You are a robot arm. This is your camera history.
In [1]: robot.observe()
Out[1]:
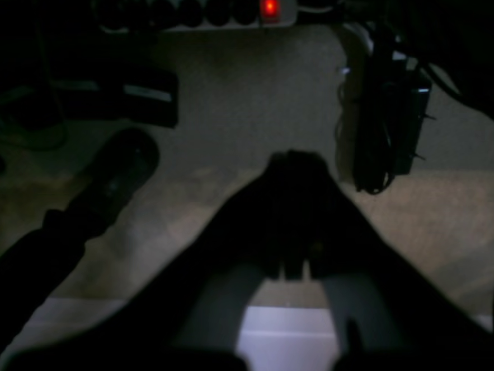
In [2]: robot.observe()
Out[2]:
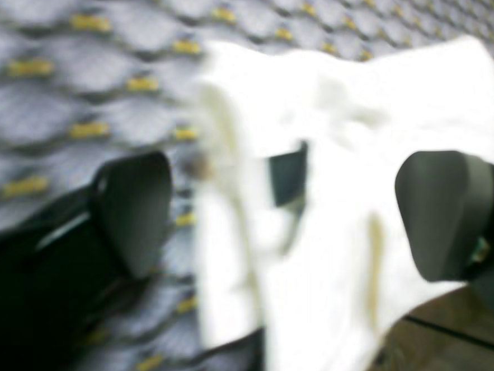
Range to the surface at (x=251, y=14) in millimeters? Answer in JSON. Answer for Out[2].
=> {"answer_mm": 170}
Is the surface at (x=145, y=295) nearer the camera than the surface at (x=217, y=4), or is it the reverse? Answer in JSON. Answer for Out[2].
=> {"answer": "surface at (x=145, y=295)"}
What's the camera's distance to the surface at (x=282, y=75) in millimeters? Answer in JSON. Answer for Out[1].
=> {"answer_mm": 597}
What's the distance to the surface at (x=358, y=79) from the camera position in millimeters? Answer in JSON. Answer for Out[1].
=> {"answer_mm": 573}
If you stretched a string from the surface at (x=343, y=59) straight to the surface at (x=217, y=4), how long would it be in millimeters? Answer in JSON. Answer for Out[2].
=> {"answer_mm": 95}
